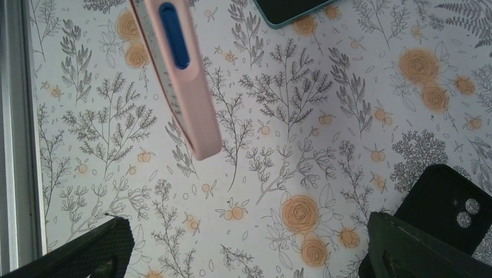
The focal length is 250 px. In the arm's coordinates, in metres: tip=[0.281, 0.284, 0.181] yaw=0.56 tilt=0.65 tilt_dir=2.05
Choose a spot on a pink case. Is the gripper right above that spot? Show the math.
Pink case: at (180, 81)
Where the gripper would land: (244, 206)
Gap right in the picture ≈ -0.023 m
Gap up in the picture ≈ 0.048 m
Picture right, in the arm's axes = (cos(yaw), sin(yaw)) = (cos(0.56), sin(0.56)) = (0.847, 0.531)
Picture up, in the arm's axes = (-sin(yaw), cos(yaw)) = (-0.531, 0.847)
Move = gap right · picture right + gap up · picture up = -0.023 · (0.847, 0.531) + 0.048 · (-0.531, 0.847) = (-0.045, 0.028) m
Target = tip + move = (0.281, 0.284) + (-0.045, 0.028) = (0.236, 0.312) m
Distance to move = √((-0.045)² + 0.028²) = 0.053 m
Lined up (within 0.02 m)? 0.053 ≥ 0.02, so no
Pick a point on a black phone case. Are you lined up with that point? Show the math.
Black phone case: at (449, 202)
Where the gripper would land: (244, 206)
Gap right in the picture ≈ 0.216 m
Gap up in the picture ≈ 0.002 m
Picture right, in the arm's axes = (cos(yaw), sin(yaw)) = (cos(0.56), sin(0.56)) = (0.847, 0.531)
Picture up, in the arm's axes = (-sin(yaw), cos(yaw)) = (-0.531, 0.847)
Move = gap right · picture right + gap up · picture up = 0.216 · (0.847, 0.531) + 0.002 · (-0.531, 0.847) = (0.182, 0.116) m
Target = tip + move = (0.281, 0.284) + (0.182, 0.116) = (0.463, 0.400) m
Distance to move = √(0.182² + 0.116²) = 0.216 m
Lined up (within 0.02 m)? 0.216 ≥ 0.02, so no
